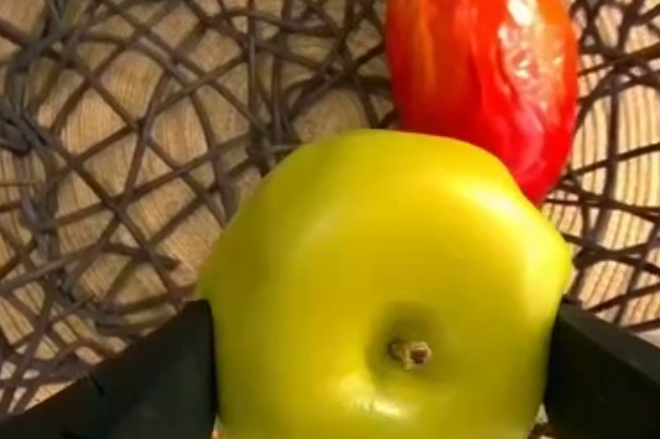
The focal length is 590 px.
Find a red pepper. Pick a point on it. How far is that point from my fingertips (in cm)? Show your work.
Where the fingertips would meet: at (393, 329), depth ≈ 10.9 cm
Red pepper: at (483, 33), depth ≈ 18.2 cm
Ahead = object depth - fingertip depth = 18.2 - 10.9 = 7.3 cm
Right of the fingertips ≈ 3.5 cm
Down from the fingertips ≈ -8.0 cm
Distance = √(ahead² + right² + down²) = √(7.3² + 3.5² + (-8.0)²) = 11.4 cm
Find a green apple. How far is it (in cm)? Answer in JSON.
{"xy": [386, 325], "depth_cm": 9.7}
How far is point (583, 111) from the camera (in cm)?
22.6
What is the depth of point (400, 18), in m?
0.194
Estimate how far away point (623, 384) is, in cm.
7.7
